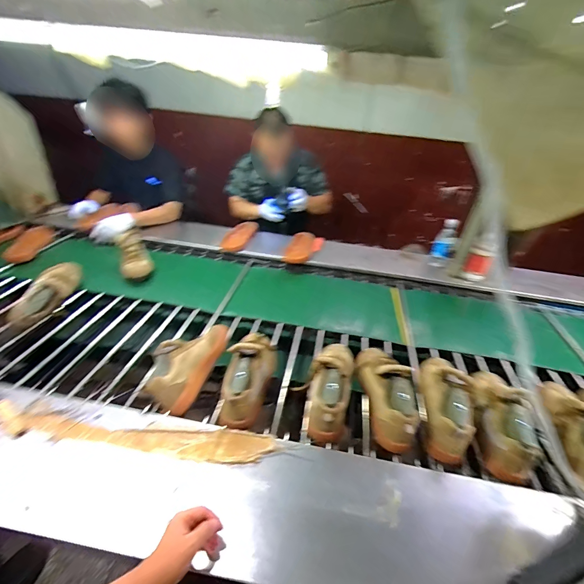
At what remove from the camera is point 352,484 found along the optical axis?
1.971 feet

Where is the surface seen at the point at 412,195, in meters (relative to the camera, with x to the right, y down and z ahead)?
(0.860, -0.687, 2.289)

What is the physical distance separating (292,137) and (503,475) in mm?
1288

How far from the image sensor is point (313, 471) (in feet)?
2.032

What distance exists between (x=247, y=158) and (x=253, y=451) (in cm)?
141.1

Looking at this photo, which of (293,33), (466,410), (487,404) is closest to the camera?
(466,410)

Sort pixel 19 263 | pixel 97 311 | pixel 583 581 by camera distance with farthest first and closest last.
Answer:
pixel 19 263 → pixel 97 311 → pixel 583 581

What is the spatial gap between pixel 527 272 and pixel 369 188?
1.168 m

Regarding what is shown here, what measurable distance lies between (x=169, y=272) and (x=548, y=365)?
1302 millimetres

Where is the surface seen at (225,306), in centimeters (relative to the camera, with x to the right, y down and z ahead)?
(-23.6, 5.0, 113.6)

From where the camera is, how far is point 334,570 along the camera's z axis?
0.514 m

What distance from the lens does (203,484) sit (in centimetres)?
59.8

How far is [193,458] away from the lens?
2.077ft

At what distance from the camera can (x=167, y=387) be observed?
769mm

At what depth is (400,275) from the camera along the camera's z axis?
1.333 meters

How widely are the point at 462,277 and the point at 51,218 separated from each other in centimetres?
196.3

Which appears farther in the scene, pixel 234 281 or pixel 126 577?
pixel 234 281

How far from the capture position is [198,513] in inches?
19.58

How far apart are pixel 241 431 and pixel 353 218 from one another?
1957 mm

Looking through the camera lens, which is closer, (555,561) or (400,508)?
(555,561)

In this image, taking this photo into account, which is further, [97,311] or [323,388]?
[97,311]

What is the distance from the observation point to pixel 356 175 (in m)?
2.217

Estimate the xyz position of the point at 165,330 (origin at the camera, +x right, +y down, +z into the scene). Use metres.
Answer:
(-0.404, 0.125, 1.031)
